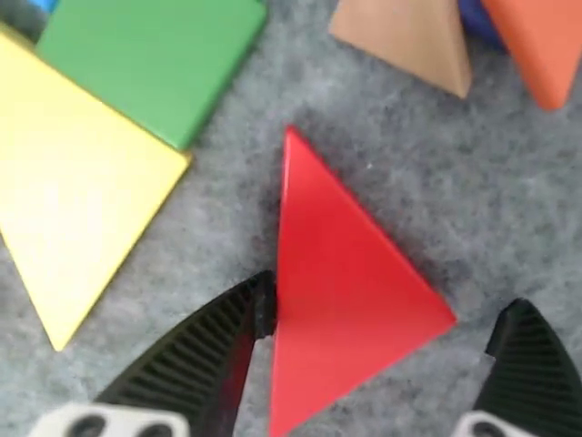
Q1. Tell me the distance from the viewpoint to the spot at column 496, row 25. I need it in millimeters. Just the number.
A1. 82

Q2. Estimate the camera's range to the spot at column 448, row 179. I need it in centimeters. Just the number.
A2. 10.4

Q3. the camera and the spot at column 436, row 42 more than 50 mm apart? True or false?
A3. true

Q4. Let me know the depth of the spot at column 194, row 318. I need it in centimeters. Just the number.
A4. 9.8

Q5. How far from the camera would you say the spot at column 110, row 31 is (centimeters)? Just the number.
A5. 8.4

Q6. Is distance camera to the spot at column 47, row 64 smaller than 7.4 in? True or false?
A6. true

